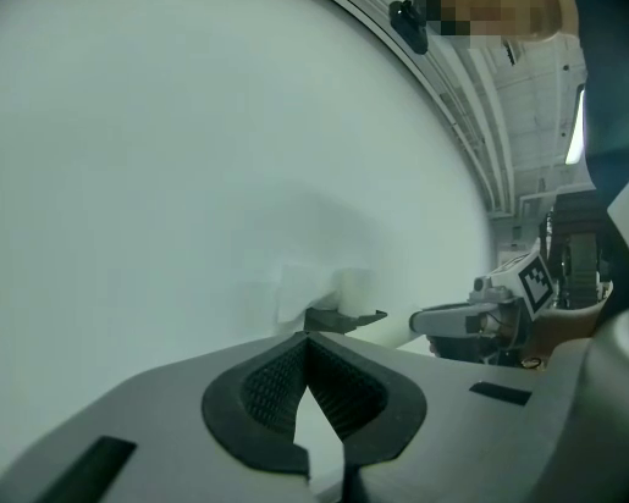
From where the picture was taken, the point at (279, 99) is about 33.9cm away.
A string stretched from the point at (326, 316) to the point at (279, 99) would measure 49.4cm.
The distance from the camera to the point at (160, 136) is 21.5cm.
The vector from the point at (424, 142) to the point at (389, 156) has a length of 47.1cm.
